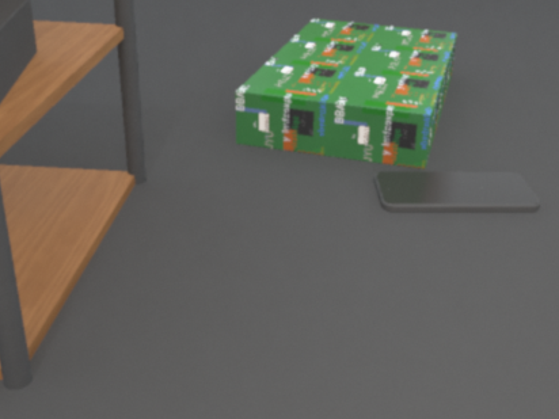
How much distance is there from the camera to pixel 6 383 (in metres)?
0.450

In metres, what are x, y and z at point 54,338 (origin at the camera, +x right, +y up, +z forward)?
(-0.142, -0.082, 0.493)

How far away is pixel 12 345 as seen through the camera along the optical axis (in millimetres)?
437

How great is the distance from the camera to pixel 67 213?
0.620 m

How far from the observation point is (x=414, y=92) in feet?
2.455

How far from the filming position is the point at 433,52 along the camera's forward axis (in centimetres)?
87.8

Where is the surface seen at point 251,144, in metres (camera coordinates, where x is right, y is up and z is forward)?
(-0.028, 0.066, 0.765)

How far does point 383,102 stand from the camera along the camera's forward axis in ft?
2.369

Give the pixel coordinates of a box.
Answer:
(350, 94)

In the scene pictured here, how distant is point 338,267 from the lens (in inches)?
22.36

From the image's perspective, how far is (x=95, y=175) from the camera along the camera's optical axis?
0.682 meters
